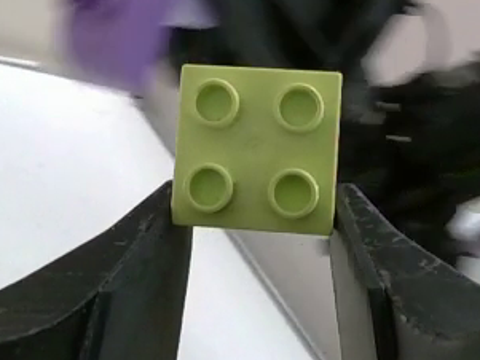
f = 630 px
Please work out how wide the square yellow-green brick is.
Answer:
0.033 m
